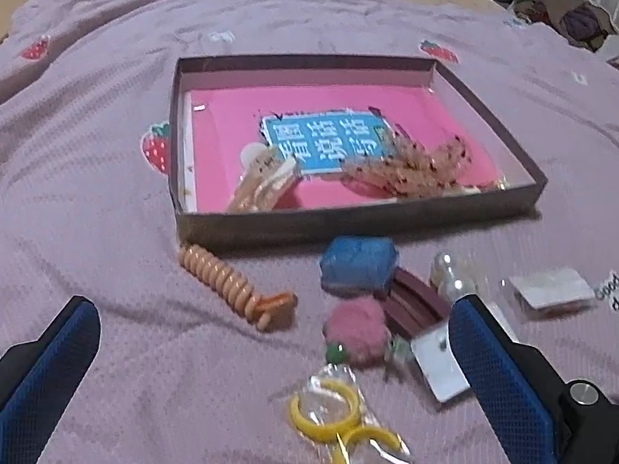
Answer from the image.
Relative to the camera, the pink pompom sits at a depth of twenty-two centimetres.
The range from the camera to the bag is nineteen centimetres.
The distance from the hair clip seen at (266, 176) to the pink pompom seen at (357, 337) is thirteen centimetres.
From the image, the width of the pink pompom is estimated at four centimetres.
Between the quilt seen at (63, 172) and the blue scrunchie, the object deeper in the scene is the quilt.
